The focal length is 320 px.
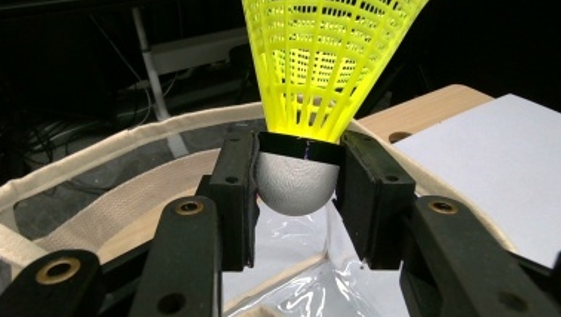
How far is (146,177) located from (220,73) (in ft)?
6.36

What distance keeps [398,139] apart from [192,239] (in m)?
0.49

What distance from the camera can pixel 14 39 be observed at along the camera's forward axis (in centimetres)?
121.0

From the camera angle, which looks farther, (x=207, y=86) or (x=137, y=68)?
(x=207, y=86)

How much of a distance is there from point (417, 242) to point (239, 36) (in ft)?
5.49

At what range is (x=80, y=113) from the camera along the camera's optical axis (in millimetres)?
1459

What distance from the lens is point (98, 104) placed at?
1411mm

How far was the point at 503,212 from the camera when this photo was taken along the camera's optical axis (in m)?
0.38

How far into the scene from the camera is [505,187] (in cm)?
41.0

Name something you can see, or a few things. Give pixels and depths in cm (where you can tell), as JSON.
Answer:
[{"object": "white rounded cork", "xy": [296, 182], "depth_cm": 9.8}, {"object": "yellow shuttlecock skirt", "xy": [328, 48]}]

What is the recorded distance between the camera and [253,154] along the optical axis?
9.5 centimetres

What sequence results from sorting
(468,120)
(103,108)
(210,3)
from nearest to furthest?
(468,120) → (103,108) → (210,3)

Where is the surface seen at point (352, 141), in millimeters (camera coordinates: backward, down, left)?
(-101, -5, -22)

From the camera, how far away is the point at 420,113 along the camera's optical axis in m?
0.57

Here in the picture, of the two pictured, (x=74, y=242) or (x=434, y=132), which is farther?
(x=434, y=132)

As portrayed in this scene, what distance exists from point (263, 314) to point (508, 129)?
1.641 ft

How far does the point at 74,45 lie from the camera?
120.5cm

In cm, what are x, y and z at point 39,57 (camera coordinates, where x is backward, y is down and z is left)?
(-126.0, -40.9, 96.9)
